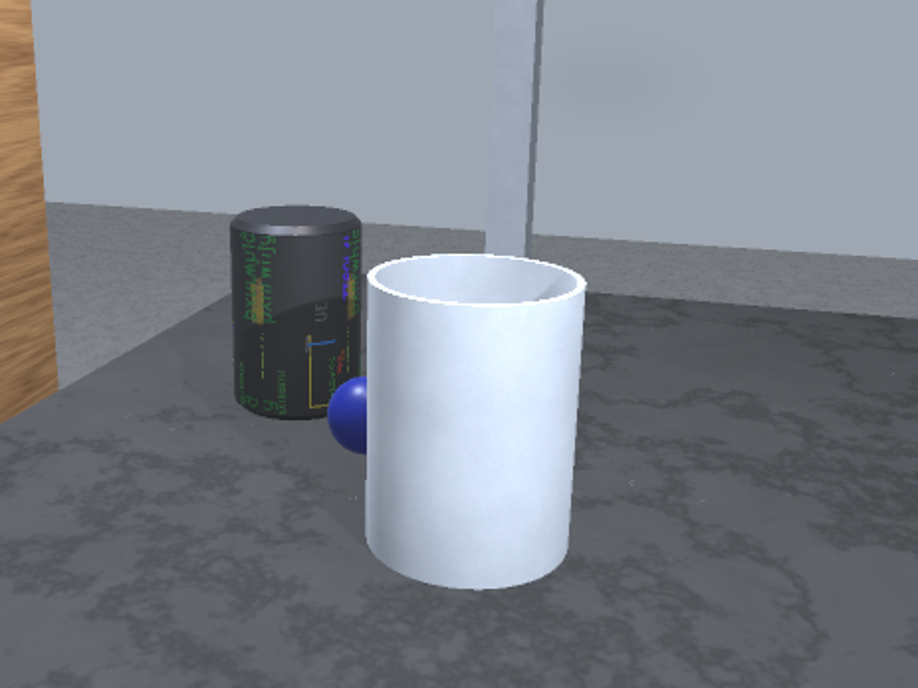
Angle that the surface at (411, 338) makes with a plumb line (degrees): 0
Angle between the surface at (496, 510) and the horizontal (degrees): 90
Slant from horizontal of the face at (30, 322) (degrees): 90
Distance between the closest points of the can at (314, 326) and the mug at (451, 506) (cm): 7.4
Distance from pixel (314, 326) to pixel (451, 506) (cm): 18.2
